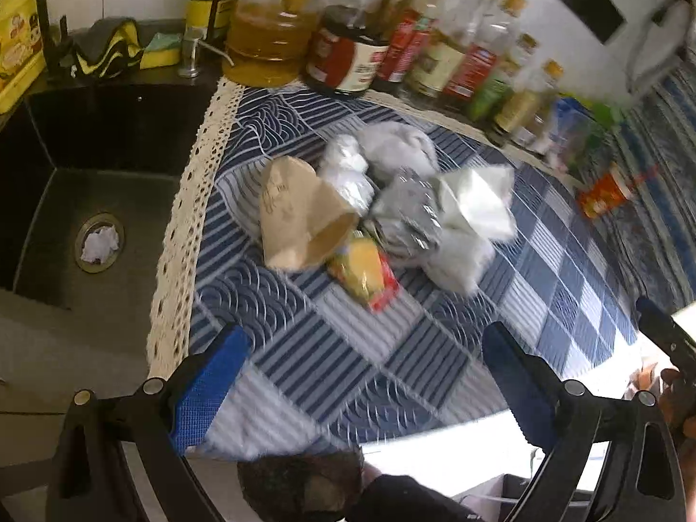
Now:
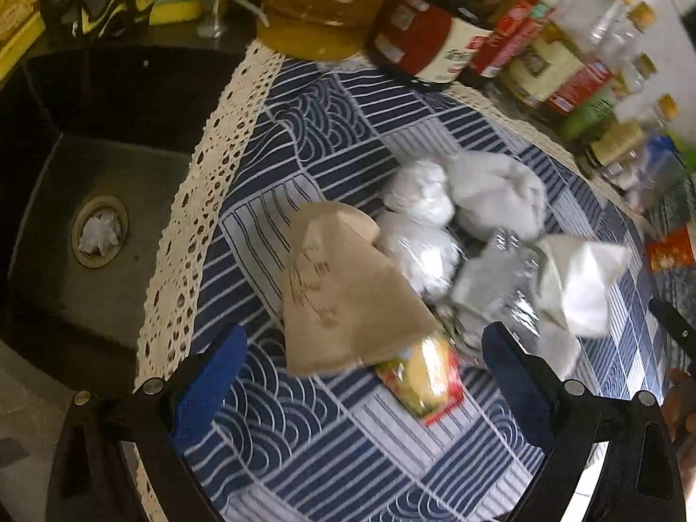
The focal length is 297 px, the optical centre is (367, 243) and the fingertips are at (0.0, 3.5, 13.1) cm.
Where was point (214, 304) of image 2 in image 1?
[213, 235]
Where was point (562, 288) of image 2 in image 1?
[456, 200]
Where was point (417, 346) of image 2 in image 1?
[352, 244]
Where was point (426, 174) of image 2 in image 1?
[343, 141]
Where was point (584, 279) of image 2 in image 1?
[476, 192]
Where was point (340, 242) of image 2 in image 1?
[291, 172]
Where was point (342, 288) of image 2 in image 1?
[295, 197]
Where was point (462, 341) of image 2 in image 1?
[385, 240]
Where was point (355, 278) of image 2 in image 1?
[302, 191]
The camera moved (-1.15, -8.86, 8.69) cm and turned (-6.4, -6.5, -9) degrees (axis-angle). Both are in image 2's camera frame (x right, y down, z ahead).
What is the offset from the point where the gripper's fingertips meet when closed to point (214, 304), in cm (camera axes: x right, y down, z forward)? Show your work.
Same point in image 1: (213, 235)
Lens distortion: too large to triangulate
Depth by eye: about 15.4 cm
Right of the camera: about -8.9 cm
Down from the camera: about 3.5 cm
From the fingertips = (right, down, depth) - fingertips = (-8.9, 3.5, 15.4) - (0.0, 3.5, 13.1) = (-8.9, 0.0, 2.3) cm
Between the fingers? no
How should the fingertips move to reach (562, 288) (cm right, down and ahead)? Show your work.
Same point in image 1: (456, 200)
Lens distortion: too large to triangulate
Depth by eye: about 17.5 cm
Right of the camera: about 13.8 cm
Down from the camera: about 3.2 cm
From the fingertips = (right, down, depth) - fingertips = (13.8, 3.2, 17.5) - (0.0, 3.5, 13.1) = (13.8, -0.3, 4.4) cm
Between the fingers? no
